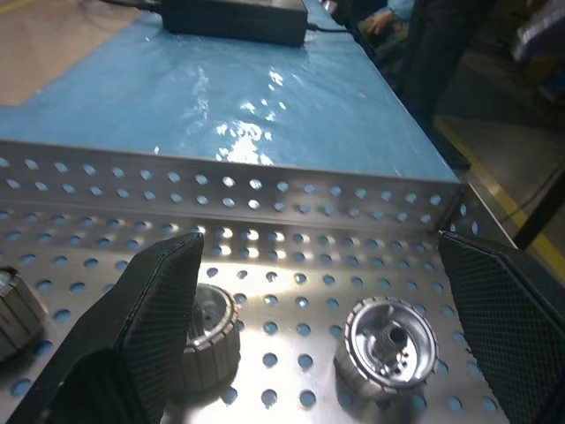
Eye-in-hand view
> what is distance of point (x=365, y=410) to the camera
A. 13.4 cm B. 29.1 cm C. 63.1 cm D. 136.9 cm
A
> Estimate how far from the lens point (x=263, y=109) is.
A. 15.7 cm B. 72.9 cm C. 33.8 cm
C
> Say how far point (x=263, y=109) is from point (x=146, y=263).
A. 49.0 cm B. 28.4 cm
B
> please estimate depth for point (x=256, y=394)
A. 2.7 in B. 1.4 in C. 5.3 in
C
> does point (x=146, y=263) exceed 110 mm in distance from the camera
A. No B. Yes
A
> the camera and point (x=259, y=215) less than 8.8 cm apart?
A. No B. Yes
A
